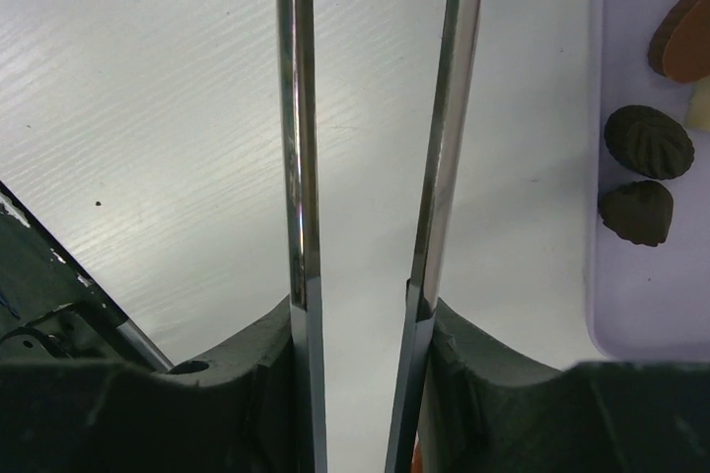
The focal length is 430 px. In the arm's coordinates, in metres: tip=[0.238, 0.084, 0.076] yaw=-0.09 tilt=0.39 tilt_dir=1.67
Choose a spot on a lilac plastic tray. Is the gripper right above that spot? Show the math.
Lilac plastic tray: pixel (692, 293)
Where the gripper would land: (374, 203)
Gap right in the image ~ 0.162 m
Gap up in the image ~ -0.043 m
Image right, in the arm's axes = (cos(yaw), sin(yaw)) = (cos(-0.09), sin(-0.09)) = (0.996, -0.090)
Image up, in the arm's axes = (-sin(yaw), cos(yaw)) = (0.090, 0.996)
Move = gap right * image right + gap up * image up = 0.162 * (0.996, -0.090) + (-0.043) * (0.090, 0.996) = (0.157, -0.057) m
New position = tip + move = (0.238, 0.084) + (0.157, -0.057) = (0.395, 0.027) m
Length of the move = sqrt(0.157**2 + (-0.057)**2) = 0.167 m
Lined up (within 0.02 m)? 0.167 >= 0.02, so no
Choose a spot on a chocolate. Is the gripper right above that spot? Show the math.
Chocolate: pixel (634, 207)
Where the gripper would land: (374, 203)
Gap right in the image ~ 0.109 m
Gap up in the image ~ 0.013 m
Image right, in the arm's axes = (cos(yaw), sin(yaw)) = (cos(-0.09), sin(-0.09)) = (0.996, -0.090)
Image up, in the arm's axes = (-sin(yaw), cos(yaw)) = (0.090, 0.996)
Move = gap right * image right + gap up * image up = 0.109 * (0.996, -0.090) + 0.013 * (0.090, 0.996) = (0.110, 0.003) m
New position = tip + move = (0.238, 0.084) + (0.110, 0.003) = (0.348, 0.087) m
Length of the move = sqrt(0.110**2 + 0.003**2) = 0.110 m
Lined up (within 0.02 m)? 0.110 >= 0.02, so no
